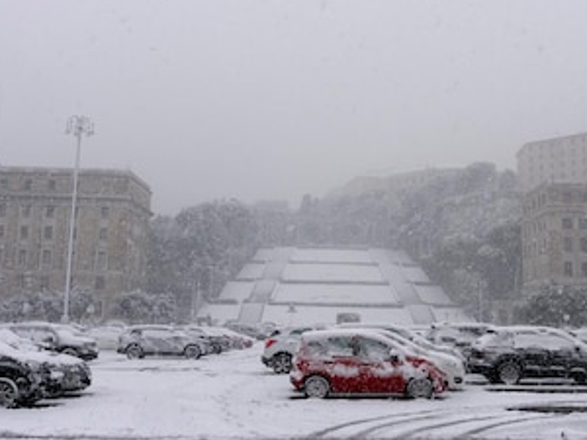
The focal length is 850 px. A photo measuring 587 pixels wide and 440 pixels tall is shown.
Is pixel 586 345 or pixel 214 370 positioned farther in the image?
pixel 214 370

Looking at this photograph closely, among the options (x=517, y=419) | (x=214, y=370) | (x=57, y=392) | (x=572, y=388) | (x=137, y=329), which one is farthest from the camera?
(x=137, y=329)

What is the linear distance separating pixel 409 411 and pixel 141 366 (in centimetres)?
1755

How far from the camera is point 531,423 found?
50.5 feet

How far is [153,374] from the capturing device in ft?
92.2

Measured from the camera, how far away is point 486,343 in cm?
2440

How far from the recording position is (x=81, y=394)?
20479 millimetres

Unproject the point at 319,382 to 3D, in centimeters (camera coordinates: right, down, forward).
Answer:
(62, 368, 1946)

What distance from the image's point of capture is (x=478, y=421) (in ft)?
51.7

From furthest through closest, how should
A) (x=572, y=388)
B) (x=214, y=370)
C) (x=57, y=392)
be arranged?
(x=214, y=370), (x=572, y=388), (x=57, y=392)

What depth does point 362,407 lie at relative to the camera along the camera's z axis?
1789cm

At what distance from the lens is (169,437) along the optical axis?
13.4 m

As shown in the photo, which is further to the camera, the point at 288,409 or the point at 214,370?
the point at 214,370

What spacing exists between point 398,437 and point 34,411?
23.7 ft

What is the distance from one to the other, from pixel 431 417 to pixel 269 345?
13.5 metres

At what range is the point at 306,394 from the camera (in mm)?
19576

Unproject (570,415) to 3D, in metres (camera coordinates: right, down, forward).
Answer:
(5.45, 3.85, 16.47)

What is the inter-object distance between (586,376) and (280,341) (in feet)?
34.4

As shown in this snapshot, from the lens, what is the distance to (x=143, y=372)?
29.2m

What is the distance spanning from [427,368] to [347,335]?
1996mm

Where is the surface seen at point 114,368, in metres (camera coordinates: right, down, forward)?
(-6.34, 5.31, 31.37)

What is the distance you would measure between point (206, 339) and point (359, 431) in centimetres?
3040

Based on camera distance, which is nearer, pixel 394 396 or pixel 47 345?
pixel 394 396
